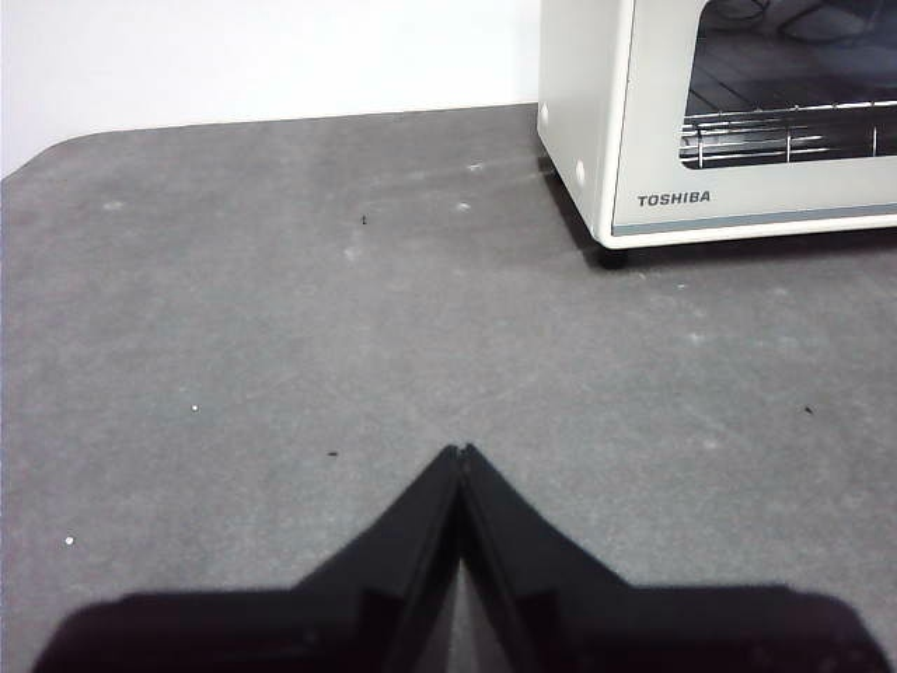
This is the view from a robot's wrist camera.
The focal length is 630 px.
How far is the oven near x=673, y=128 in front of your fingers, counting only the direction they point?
About 24.4 cm.

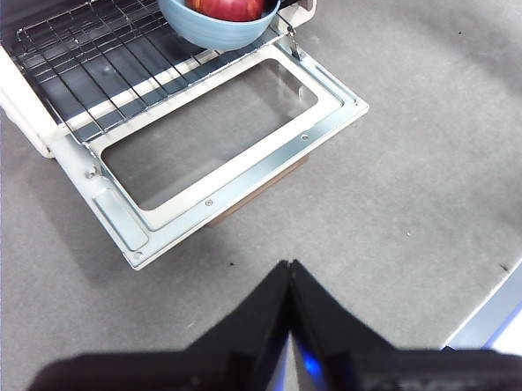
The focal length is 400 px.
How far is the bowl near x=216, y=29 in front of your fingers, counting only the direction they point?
About 28.4 cm.

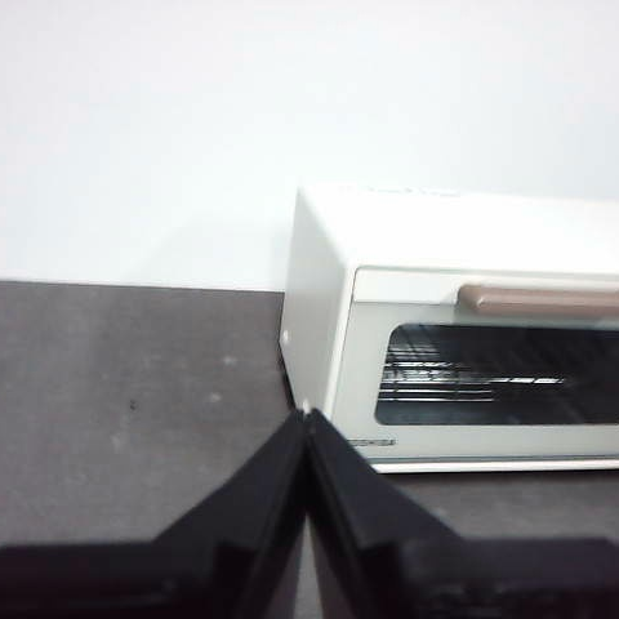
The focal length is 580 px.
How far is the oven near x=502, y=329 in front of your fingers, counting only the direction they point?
About 28.9 cm.

